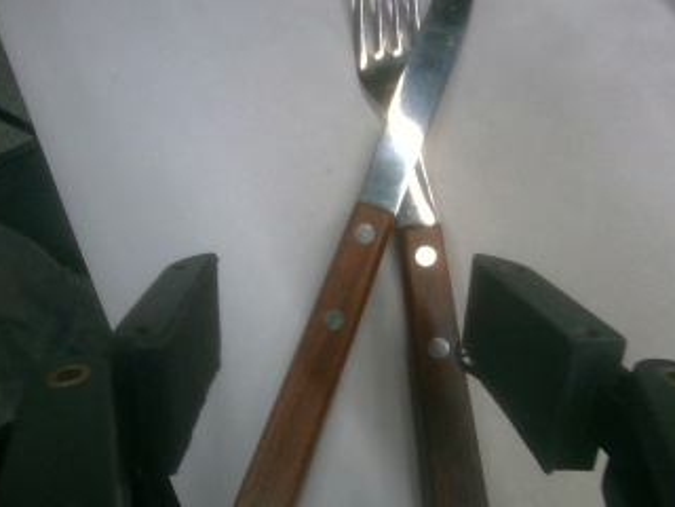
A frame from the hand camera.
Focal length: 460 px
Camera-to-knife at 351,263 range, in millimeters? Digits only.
137

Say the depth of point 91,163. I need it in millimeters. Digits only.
160

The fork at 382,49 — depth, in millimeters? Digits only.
164

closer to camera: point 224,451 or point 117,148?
point 224,451

